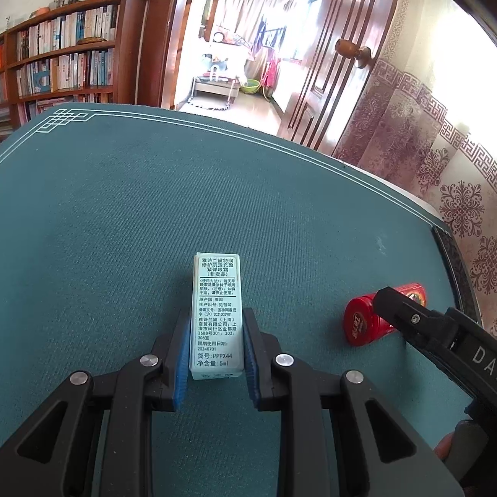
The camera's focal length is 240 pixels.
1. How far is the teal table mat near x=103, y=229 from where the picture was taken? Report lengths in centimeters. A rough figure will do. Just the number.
15
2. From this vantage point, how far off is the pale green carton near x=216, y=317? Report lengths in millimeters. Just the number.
109
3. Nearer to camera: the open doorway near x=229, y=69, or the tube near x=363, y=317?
tube
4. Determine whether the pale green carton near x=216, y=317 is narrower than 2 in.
Yep
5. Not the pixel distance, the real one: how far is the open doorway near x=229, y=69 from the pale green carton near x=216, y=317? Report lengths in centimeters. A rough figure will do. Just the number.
306
